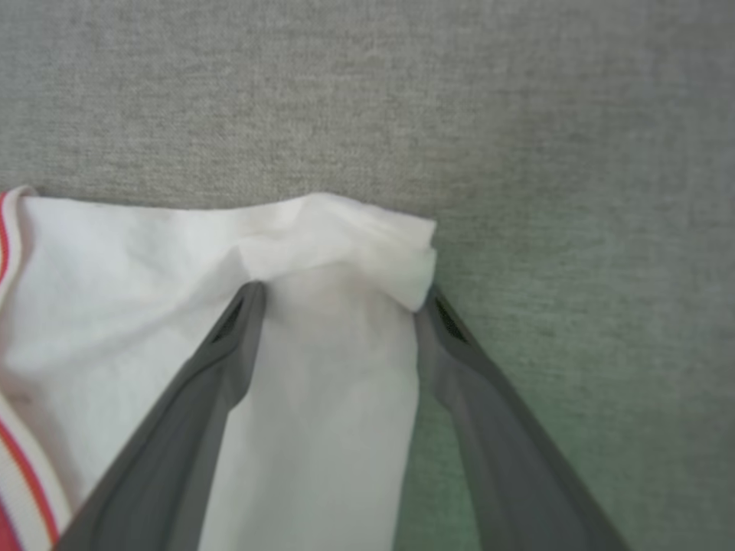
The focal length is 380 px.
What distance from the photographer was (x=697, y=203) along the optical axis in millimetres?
93

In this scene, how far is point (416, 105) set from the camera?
0.100m

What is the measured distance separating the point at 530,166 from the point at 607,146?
0.061ft

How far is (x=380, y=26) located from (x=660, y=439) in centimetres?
12.8

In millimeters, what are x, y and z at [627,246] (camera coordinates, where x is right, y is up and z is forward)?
(64, 7, 96)

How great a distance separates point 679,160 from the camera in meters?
0.093

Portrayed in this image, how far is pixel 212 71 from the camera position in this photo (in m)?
0.102

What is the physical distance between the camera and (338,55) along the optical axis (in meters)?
0.100

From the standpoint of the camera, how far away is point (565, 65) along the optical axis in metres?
0.095

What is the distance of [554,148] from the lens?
0.097 metres

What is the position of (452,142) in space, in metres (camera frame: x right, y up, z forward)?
(0.022, 0.035, 0.099)

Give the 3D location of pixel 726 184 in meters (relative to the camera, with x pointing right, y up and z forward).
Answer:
(0.086, 0.022, 0.092)

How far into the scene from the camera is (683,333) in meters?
0.095

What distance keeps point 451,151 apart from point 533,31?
3.6cm

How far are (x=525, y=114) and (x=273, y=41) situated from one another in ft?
0.231

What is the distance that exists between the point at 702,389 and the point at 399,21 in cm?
12.0

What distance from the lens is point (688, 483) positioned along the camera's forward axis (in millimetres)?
96
